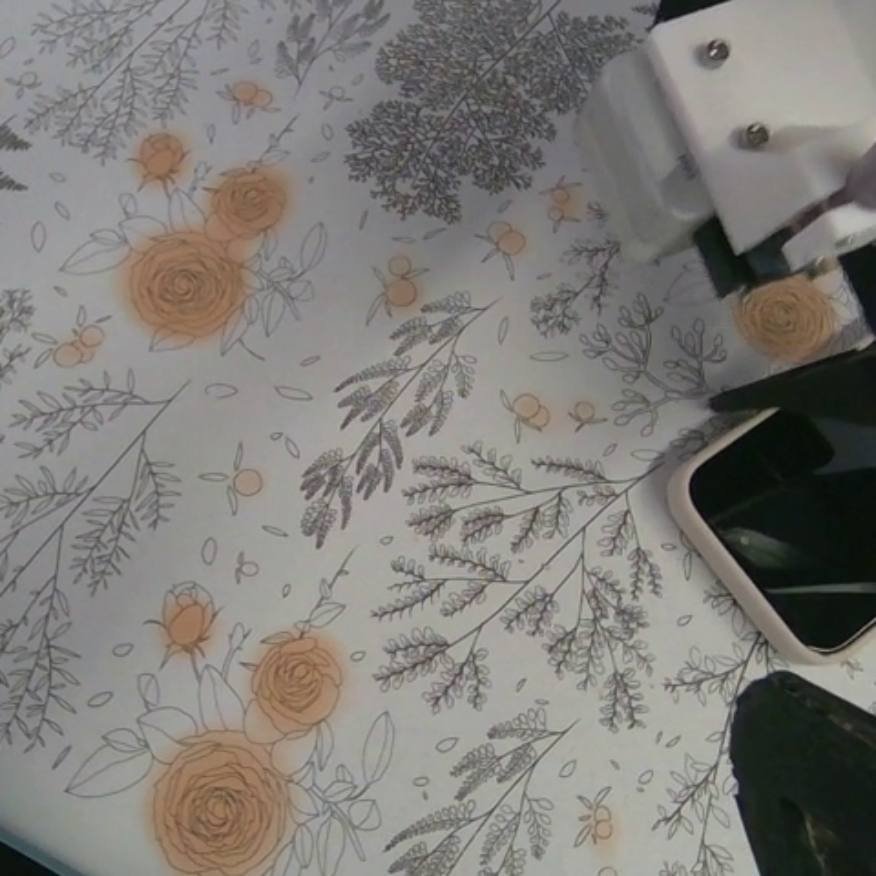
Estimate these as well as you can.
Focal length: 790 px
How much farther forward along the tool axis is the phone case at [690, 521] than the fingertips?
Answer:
About 15.4 cm
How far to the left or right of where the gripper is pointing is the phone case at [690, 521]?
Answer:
Right by 11.1 cm
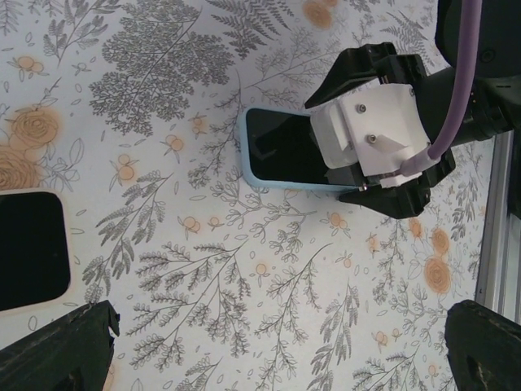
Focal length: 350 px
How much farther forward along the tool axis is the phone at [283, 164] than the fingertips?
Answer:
About 22.7 cm
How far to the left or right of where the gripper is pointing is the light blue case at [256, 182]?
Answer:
Left by 1.8 cm
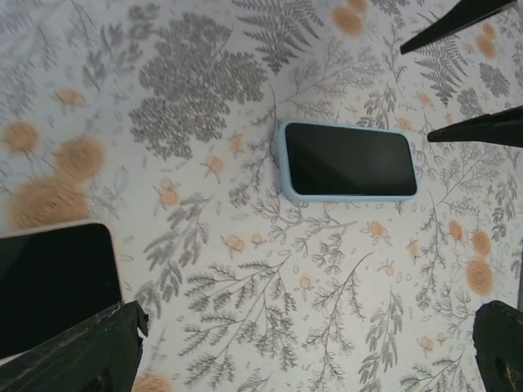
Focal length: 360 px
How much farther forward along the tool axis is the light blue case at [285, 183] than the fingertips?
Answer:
About 21.3 cm
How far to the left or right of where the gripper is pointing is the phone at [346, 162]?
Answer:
Right by 3.8 cm
